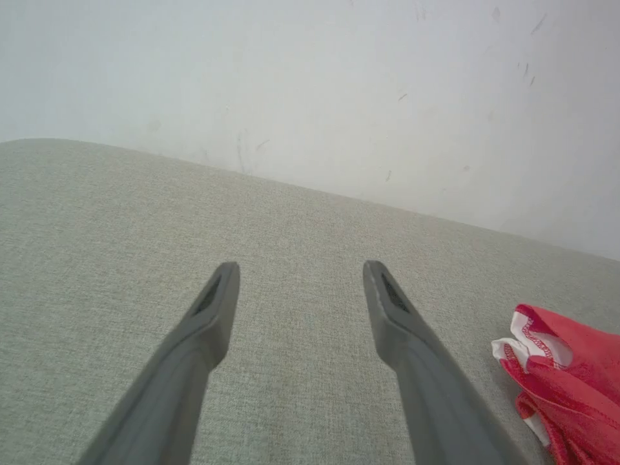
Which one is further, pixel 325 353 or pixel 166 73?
pixel 166 73

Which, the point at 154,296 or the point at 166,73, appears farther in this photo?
the point at 166,73

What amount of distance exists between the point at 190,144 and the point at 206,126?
48 millimetres

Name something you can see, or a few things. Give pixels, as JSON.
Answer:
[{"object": "garment", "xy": [593, 382]}]

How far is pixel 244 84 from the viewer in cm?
48.6

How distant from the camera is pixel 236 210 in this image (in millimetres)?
331

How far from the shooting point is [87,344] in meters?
0.187

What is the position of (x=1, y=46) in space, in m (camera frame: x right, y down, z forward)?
(-0.482, -0.290, 0.467)

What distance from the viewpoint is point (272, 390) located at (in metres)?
0.187

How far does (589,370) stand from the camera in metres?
0.205

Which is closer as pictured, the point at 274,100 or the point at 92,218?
the point at 92,218

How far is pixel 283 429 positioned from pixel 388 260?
17.7 centimetres

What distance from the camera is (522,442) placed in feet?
0.630

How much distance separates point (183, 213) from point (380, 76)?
0.349 meters

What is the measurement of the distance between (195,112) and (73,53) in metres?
0.197

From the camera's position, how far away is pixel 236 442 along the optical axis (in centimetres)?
16.5

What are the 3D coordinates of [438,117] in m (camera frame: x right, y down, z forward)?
(0.203, -0.182, 0.498)

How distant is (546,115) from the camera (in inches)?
19.11
